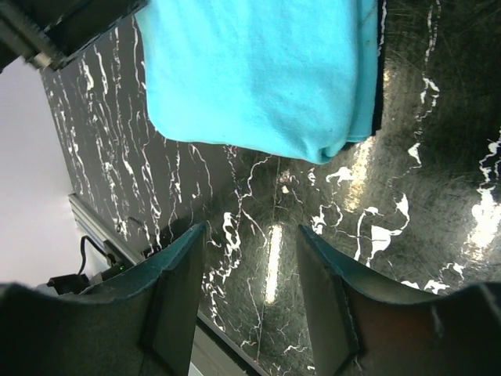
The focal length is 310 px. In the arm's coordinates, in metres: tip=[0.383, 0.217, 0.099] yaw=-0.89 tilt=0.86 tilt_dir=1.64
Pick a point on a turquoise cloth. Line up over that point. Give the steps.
Turquoise cloth: pixel (270, 76)
Where the gripper would land: (340, 180)
Offset right in the image ≈ -0.036 m
Offset up in the image ≈ 0.067 m
Image right, in the arm's axes = (cos(yaw), sin(yaw)) = (cos(-0.89), sin(-0.89)) = (0.629, -0.777)
Image up, in the arm's axes = (-sin(yaw), cos(yaw)) = (0.777, 0.629)
Move = offset right × image right + offset up × image up = -0.036 × (0.629, -0.777) + 0.067 × (0.777, 0.629) = (0.029, 0.070) m
New position = tip + move = (0.383, 0.217) + (0.029, 0.070) = (0.412, 0.287) m
Distance to move = √(0.029² + 0.070²) = 0.076 m
Lined up before the move (within 0.02 m)? 0.076 ≥ 0.02, so no
